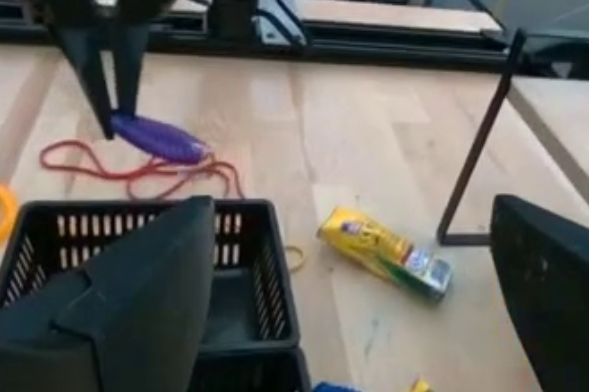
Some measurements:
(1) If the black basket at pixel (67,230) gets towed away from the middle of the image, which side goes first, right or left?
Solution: left
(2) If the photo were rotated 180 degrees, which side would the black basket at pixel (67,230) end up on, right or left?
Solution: right
